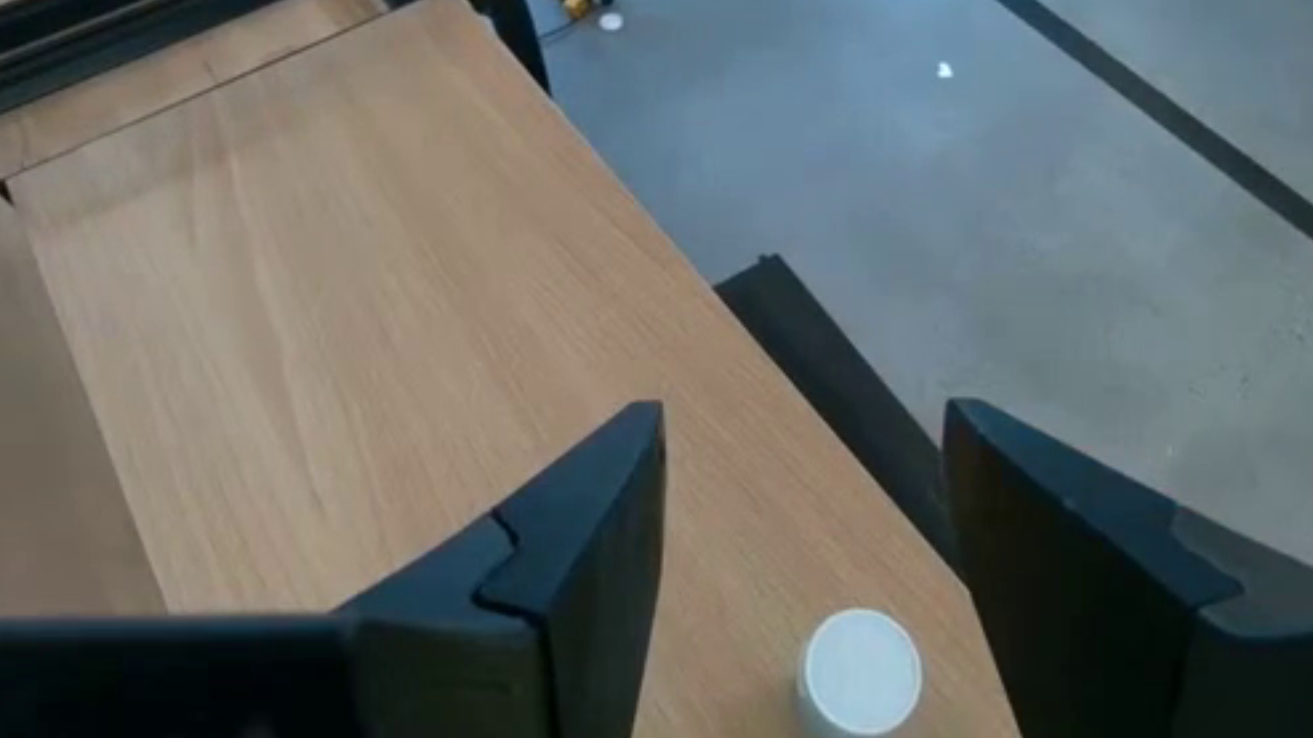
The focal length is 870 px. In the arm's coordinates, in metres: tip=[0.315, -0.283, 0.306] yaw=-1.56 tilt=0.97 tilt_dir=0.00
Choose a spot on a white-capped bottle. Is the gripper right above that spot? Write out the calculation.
White-capped bottle: at (861, 672)
Going straight down, the gripper lands at: (764, 686)
Gap right in the picture ≈ 0.019 m
Gap up in the picture ≈ -0.008 m
Picture right, in the arm's axes = (cos(yaw), sin(yaw)) = (cos(-1.56), sin(-1.56)) = (0.011, -1.000)
Picture up, in the arm's axes = (-sin(yaw), cos(yaw)) = (1.000, 0.011)
Move = gap right × picture right + gap up × picture up = 0.019 × (0.011, -1.000) + (-0.008) × (1.000, 0.011) = (-0.008, -0.019) m
Goal = tip + move = (0.315, -0.283) + (-0.008, -0.019) = (0.307, -0.302) m
Length of the move = √((-0.008)² + (-0.019)²) = 0.021 m
Lined up (within 0.02 m)? 0.021 ≥ 0.02, so no
